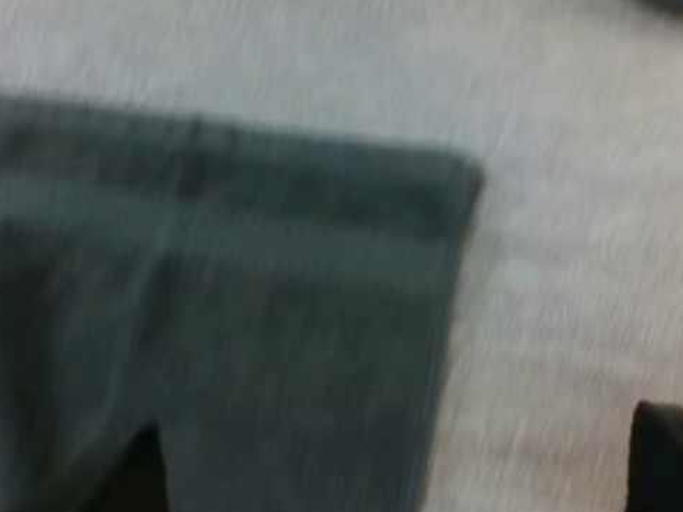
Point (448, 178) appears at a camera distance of 405 mm.
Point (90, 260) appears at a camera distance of 426 mm.
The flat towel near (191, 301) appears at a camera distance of 410 mm.
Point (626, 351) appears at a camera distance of 366 mm.
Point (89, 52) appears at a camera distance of 467 mm.
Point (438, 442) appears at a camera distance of 369 mm.
